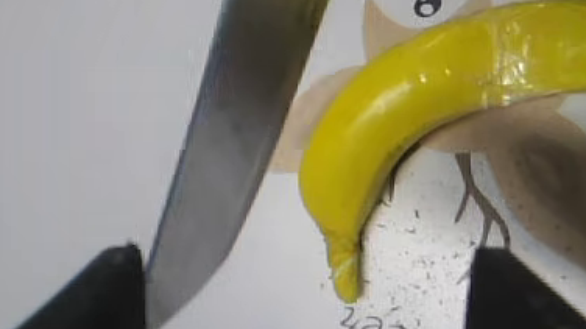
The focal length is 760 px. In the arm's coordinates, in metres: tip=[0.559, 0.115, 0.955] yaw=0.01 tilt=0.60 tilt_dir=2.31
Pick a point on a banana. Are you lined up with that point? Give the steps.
Banana: pixel (488, 70)
Spot straight below the gripper: (502, 225)
Error right in the picture ≈ 0.001 m
Error up in the picture ≈ 0.056 m
Picture right, in the arm's axes = (cos(yaw), sin(yaw)) = (cos(0.01), sin(0.01)) = (1.000, 0.010)
Picture up, in the arm's axes = (-sin(yaw), cos(yaw)) = (-0.010, 1.000)
Move = error right * picture right + error up * picture up = 0.001 * (1.000, 0.010) + 0.056 * (-0.010, 1.000) = (0.000, 0.056) m
Target = tip + move = (0.559, 0.115) + (0.000, 0.056) = (0.559, 0.171) m
Length of the move = sqrt(0.000^2 + 0.056^2) = 0.056 m
Lined up (within 0.02 m)? 0.056 >= 0.02, so no
